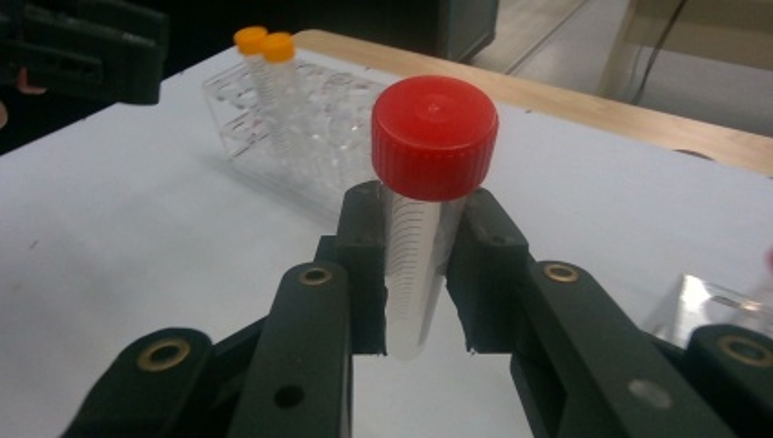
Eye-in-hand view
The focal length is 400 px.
In a mirror-image copy of this photo, is the red cap @ (x=436, y=121) to the right or left of the orange cap @ (x=248, y=39)?
(1) left (2) right
Answer:
(1)
In which direction, rightward or leftward from the camera, would a sideways sweep of the orange cap @ (x=248, y=39) bring it into contact with the red cap @ (x=436, y=121)?
(1) leftward (2) rightward
Answer:
(2)
